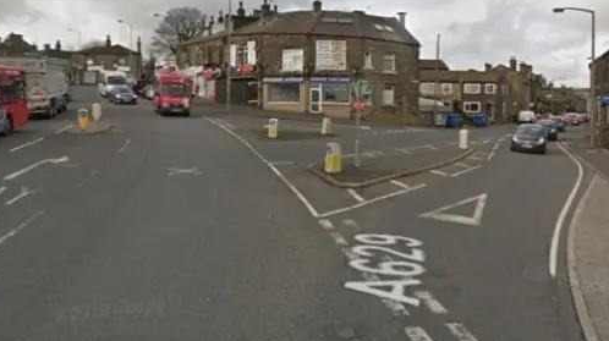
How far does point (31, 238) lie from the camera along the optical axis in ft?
31.2

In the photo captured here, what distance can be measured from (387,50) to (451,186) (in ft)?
140

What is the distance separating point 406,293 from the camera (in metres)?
7.35

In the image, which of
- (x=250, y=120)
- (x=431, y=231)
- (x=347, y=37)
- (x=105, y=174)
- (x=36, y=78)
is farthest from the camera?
(x=347, y=37)

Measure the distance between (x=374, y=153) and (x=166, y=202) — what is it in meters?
15.3

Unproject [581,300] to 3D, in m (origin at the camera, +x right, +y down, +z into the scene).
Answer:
(2.87, 1.35, 7.37)

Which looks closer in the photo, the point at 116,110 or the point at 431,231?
the point at 431,231

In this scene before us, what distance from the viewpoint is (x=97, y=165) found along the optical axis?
19029 mm

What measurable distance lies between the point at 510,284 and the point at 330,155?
1123cm

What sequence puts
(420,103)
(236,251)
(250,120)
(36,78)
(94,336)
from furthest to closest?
(420,103)
(250,120)
(36,78)
(236,251)
(94,336)

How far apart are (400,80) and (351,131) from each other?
2139cm

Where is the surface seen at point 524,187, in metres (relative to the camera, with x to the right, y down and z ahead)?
(5.92, 0.46, 19.13)

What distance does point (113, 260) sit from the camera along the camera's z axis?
8.33 metres

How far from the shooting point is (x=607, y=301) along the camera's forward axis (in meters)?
7.41

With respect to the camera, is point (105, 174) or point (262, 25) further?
point (262, 25)

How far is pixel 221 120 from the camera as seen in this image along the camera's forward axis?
43.5 m

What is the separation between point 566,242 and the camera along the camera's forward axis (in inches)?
430

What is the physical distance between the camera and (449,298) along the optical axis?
7.23 m

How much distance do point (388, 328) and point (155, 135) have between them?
83.4ft

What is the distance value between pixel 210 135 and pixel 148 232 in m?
21.9

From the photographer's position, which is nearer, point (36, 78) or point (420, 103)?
point (36, 78)

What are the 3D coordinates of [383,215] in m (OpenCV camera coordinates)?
(1.44, 0.83, 12.85)

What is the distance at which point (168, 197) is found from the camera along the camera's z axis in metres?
13.9
